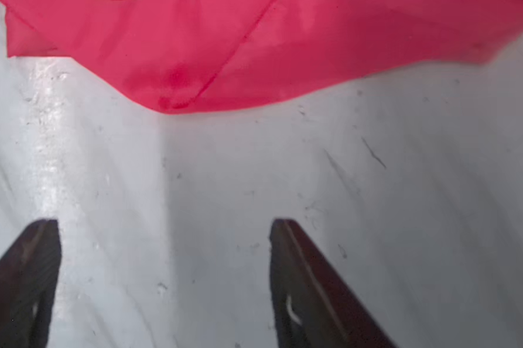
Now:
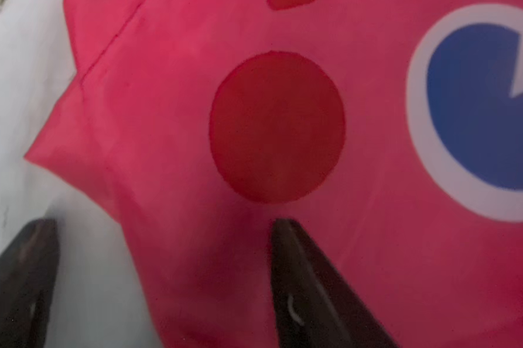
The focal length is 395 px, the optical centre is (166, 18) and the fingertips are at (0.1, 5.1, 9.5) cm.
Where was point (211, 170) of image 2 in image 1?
out of view
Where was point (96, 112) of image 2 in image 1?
[25, 13]
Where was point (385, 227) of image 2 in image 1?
out of view
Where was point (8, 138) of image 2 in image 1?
out of view
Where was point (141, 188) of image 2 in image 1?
[69, 31]
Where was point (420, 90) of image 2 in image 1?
out of view
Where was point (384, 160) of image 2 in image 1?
out of view
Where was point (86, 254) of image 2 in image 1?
[68, 83]
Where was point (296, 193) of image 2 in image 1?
out of view
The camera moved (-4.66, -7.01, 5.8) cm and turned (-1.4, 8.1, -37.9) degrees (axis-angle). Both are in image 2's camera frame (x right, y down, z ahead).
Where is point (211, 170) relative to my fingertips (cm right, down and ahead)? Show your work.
In image 1: out of view, so can't triangulate
Depth ≈ 10.0 cm
Right of the camera ≈ 1.1 cm
Down from the camera ≈ 3.6 cm
Offset = (right, down, depth) − fingertips = (1.1, 3.6, 10.0) − (0.1, 5.1, 9.5) = (1.0, -1.5, 0.5) cm
If I closed now, would that point be between the fingertips? maybe
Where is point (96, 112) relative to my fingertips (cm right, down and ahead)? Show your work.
In image 1: (25, 13)
Lens distortion: small
With the camera's turn undone = (25, 13) rotated by (1.4, -8.1, 37.9) degrees = (1, -106)
Disparity in y = -106 − 112 = -218 px
Pixels from centre = -106 − 18 = -124 px
Depth = (focal length × move down − pixels from centre × move ahead) / disparity = (395 × (-7.01) − (-124) × 5.8) / (-218) = (-2768.95 − (-719.2)) / (-218) = -2049.75 / (-218) = 9.4 cm
Right of the camera = (x − centre x) × depth / focal length = (96 − 166) × 9.4 / 395 = -1.7 cm
Down from the camera = (y − centre y) × depth / focal length = (112 − 18) × 9.4 / 395 = 2.2 cm
Offset = (right, down, depth) − fingertips = (-1.7, 2.2, 9.4) − (0.1, 5.1, 9.5) = (-1.8, -2.9, -0.1) cm
If I closed now, would that point be between the fingertips? no
